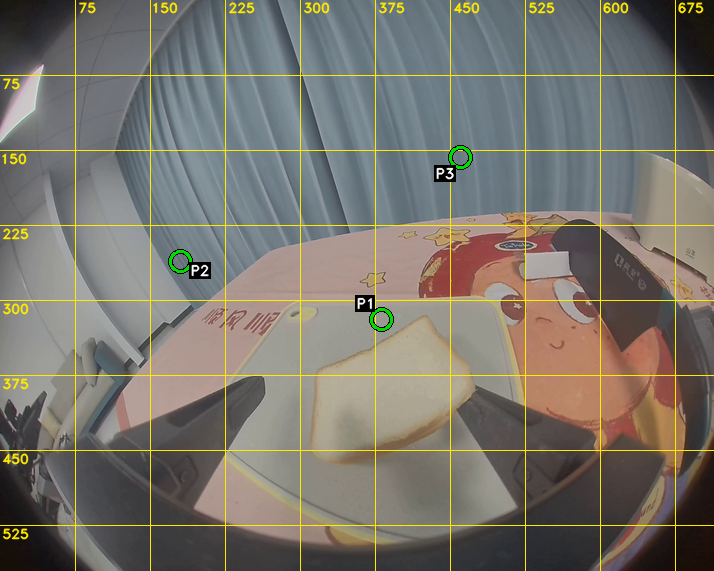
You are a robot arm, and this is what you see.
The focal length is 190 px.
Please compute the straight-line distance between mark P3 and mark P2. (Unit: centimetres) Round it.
280

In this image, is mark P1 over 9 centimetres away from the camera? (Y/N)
Y.

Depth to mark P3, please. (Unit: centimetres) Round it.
65

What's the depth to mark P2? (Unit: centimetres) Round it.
180

